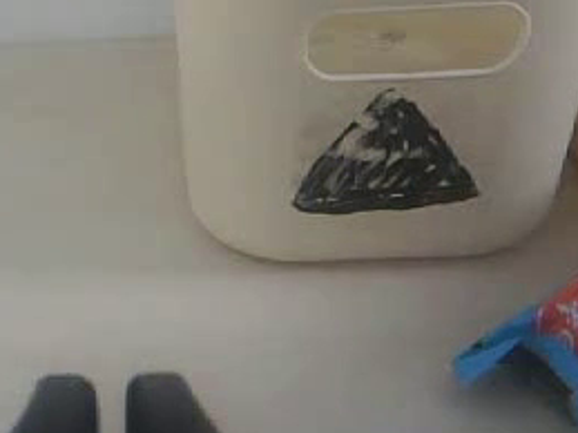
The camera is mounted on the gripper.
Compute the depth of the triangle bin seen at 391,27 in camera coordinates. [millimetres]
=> 452 mm
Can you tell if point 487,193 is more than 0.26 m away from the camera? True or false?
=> true
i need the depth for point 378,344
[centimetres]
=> 43.2 cm
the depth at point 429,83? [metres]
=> 0.419 m
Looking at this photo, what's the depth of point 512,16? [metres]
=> 0.418 m
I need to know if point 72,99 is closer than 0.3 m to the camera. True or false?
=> false
